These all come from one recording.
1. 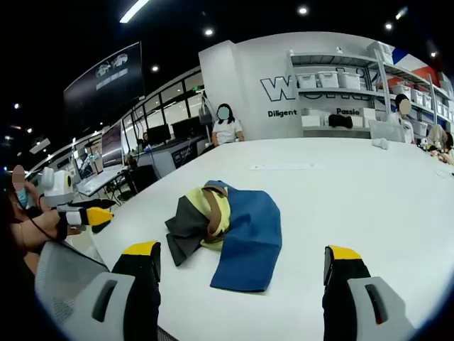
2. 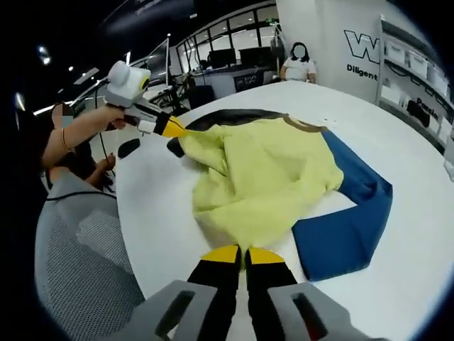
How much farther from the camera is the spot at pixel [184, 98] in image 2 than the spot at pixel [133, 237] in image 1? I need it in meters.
3.108
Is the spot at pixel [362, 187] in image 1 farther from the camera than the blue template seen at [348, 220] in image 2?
Yes.
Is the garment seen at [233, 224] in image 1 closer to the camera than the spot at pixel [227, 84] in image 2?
Yes.
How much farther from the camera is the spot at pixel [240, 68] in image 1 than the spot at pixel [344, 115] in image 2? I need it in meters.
1.819
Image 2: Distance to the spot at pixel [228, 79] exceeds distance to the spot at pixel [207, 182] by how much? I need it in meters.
1.538
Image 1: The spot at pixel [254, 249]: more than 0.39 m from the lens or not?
No.
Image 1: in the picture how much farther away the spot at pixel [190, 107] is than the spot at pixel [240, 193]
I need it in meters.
3.091
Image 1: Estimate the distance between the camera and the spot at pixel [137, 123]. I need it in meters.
4.411
